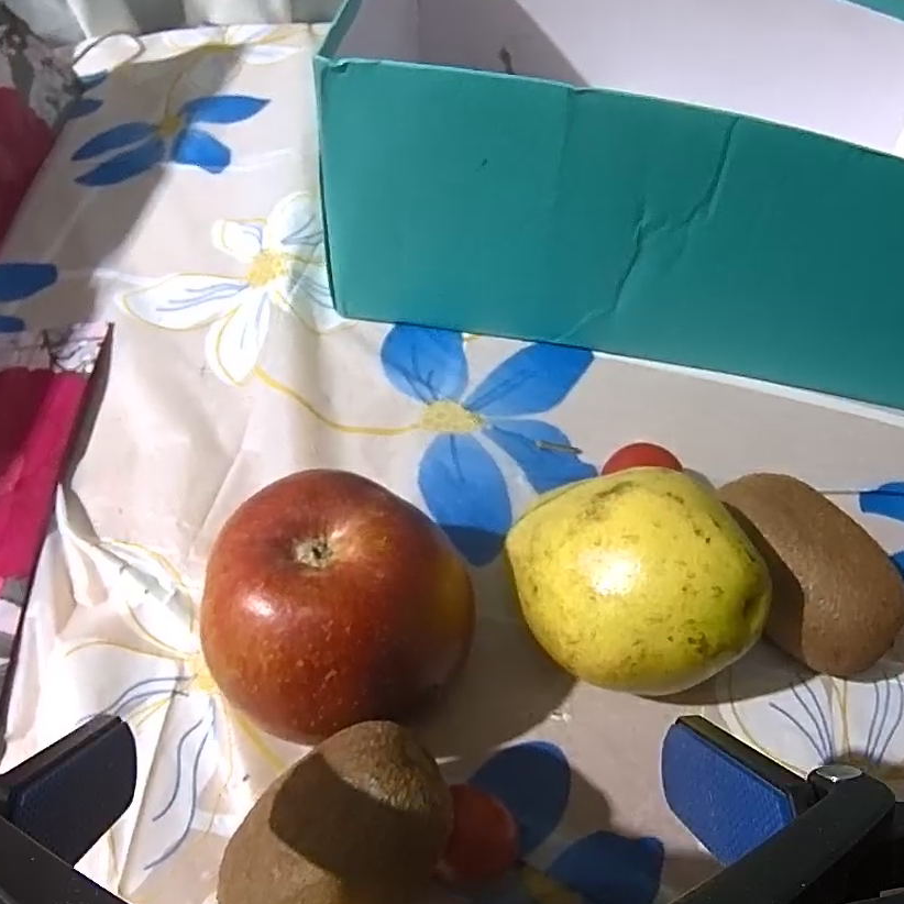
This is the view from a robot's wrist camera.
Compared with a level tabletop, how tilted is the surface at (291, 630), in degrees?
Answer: 24 deg
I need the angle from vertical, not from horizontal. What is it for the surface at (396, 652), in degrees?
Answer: 35 deg
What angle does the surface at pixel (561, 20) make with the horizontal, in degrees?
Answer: 90 deg
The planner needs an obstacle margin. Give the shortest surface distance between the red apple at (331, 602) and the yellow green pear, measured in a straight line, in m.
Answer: 0.012 meters
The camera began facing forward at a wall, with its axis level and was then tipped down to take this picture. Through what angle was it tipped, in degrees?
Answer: 53 deg
